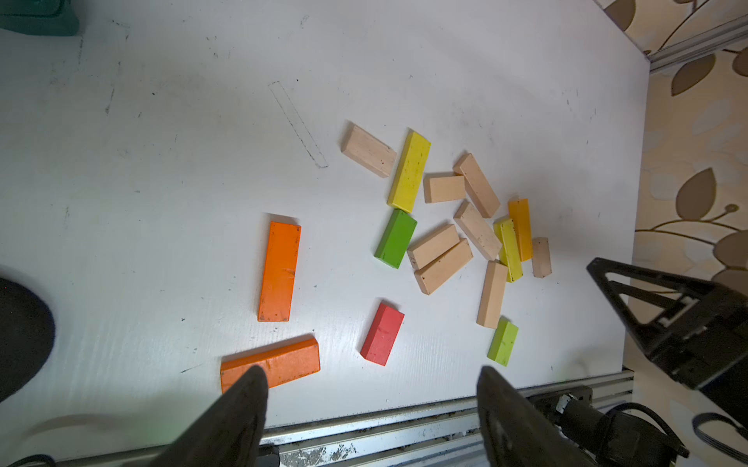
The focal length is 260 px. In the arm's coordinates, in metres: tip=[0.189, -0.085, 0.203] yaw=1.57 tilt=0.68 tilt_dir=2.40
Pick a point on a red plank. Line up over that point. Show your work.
Red plank: pixel (388, 320)
Where the gripper would land: (284, 292)
Gap right in the picture ≈ 0.114 m
Gap up in the picture ≈ -0.042 m
Picture right, in the arm's axes = (cos(yaw), sin(yaw)) = (cos(1.57), sin(1.57)) = (0.001, 1.000)
Picture up, in the arm's axes = (-sin(yaw), cos(yaw)) = (-1.000, 0.001)
Move = gap right · picture right + gap up · picture up = 0.114 · (0.001, 1.000) + (-0.042) · (-1.000, 0.001) = (0.042, 0.114) m
New position = tip + move = (0.189, -0.085) + (0.042, 0.114) = (0.231, 0.029) m
Length of the move = √(0.042² + 0.114²) = 0.121 m
Lined up before the move (within 0.02 m)? 0.121 ≥ 0.02, so no
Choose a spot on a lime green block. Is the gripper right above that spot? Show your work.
Lime green block: pixel (500, 352)
Where the gripper would land: (284, 292)
Gap right in the picture ≈ 0.306 m
Gap up in the picture ≈ -0.114 m
Picture right, in the arm's axes = (cos(yaw), sin(yaw)) = (cos(1.57), sin(1.57)) = (0.001, 1.000)
Picture up, in the arm's axes = (-sin(yaw), cos(yaw)) = (-1.000, 0.001)
Move = gap right · picture right + gap up · picture up = 0.306 · (0.001, 1.000) + (-0.114) · (-1.000, 0.001) = (0.114, 0.306) m
New position = tip + move = (0.189, -0.085) + (0.114, 0.306) = (0.303, 0.221) m
Length of the move = √(0.114² + 0.306²) = 0.327 m
Lined up (within 0.02 m)? 0.327 ≥ 0.02, so no
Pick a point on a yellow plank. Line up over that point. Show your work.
Yellow plank: pixel (409, 176)
Where the gripper would land: (284, 292)
Gap right in the picture ≈ 0.141 m
Gap up in the picture ≈ 0.116 m
Picture right, in the arm's axes = (cos(yaw), sin(yaw)) = (cos(1.57), sin(1.57)) = (0.001, 1.000)
Picture up, in the arm's axes = (-sin(yaw), cos(yaw)) = (-1.000, 0.001)
Move = gap right · picture right + gap up · picture up = 0.141 · (0.001, 1.000) + 0.116 · (-1.000, 0.001) = (-0.116, 0.141) m
New position = tip + move = (0.189, -0.085) + (-0.116, 0.141) = (0.073, 0.056) m
Length of the move = √((-0.116)² + 0.141²) = 0.183 m
Lined up before the move (within 0.02 m)? 0.183 ≥ 0.02, so no
